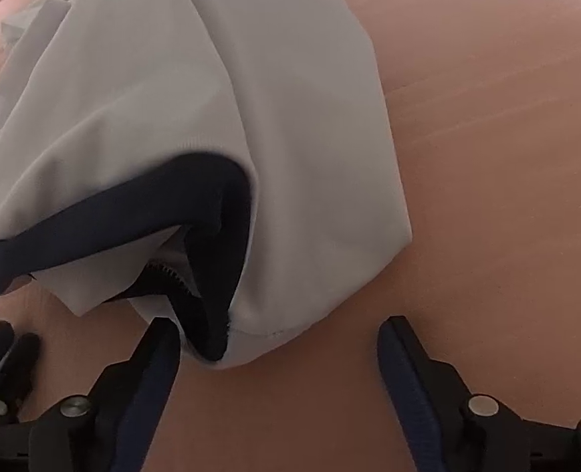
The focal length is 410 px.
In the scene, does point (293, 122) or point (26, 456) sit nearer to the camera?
point (26, 456)

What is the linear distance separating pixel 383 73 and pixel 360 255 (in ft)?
0.26

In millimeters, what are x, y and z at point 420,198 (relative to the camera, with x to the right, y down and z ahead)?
(42, -12, 127)

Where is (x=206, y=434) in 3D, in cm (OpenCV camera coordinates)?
(-2.7, 6.5, 12.1)

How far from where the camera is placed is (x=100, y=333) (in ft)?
0.51

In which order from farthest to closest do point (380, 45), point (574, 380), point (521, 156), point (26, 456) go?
point (380, 45), point (521, 156), point (574, 380), point (26, 456)

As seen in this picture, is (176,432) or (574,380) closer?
(574,380)

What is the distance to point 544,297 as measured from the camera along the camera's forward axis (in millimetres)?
101

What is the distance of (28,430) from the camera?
0.07 m

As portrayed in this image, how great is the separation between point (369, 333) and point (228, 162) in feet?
0.22

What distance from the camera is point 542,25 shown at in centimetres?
13.4

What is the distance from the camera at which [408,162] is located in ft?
0.44

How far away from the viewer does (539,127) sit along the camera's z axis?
0.12m

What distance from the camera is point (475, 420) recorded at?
0.226 ft

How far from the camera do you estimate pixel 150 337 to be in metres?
0.10

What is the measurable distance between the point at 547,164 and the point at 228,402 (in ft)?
0.42

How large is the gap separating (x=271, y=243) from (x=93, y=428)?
0.06 m
